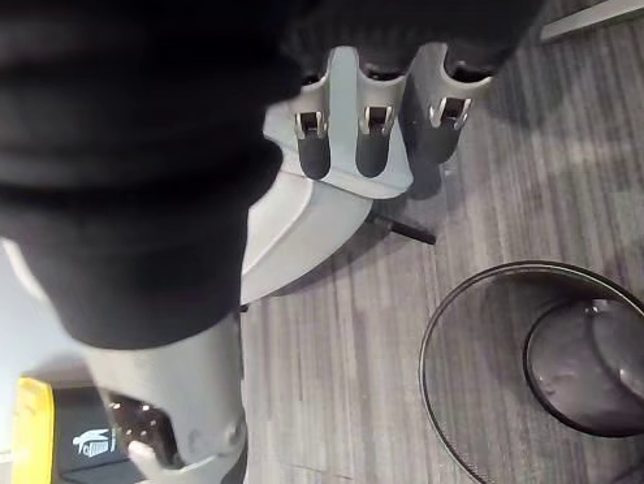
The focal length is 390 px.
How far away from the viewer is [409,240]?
0.736m

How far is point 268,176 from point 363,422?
2.465ft

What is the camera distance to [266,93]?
2.18 inches

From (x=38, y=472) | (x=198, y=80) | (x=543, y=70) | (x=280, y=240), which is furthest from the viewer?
(x=38, y=472)

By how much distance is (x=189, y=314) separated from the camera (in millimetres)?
59

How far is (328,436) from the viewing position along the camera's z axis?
0.769 meters

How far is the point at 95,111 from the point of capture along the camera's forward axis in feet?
0.143

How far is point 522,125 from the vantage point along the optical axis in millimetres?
629

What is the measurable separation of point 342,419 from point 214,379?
767mm

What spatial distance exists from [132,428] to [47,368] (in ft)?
5.079

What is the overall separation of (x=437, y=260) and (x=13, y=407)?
4.480ft

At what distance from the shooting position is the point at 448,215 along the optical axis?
2.276ft

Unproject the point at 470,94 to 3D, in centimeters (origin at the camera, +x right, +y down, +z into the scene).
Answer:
(5.0, -5.0, 13.7)

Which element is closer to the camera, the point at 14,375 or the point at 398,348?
the point at 398,348

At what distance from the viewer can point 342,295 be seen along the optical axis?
2.679 feet

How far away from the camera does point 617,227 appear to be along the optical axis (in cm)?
53.1

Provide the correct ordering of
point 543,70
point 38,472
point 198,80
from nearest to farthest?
point 198,80
point 543,70
point 38,472

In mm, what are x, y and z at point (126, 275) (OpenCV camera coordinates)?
(-28, 5, 55)

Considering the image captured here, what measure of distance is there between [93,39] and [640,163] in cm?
65.6

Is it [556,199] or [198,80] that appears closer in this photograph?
[198,80]

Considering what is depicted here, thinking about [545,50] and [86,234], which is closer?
[86,234]

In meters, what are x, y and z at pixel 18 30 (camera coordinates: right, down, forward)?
(-0.031, -0.021, 0.040)

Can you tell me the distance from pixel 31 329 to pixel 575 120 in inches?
62.28
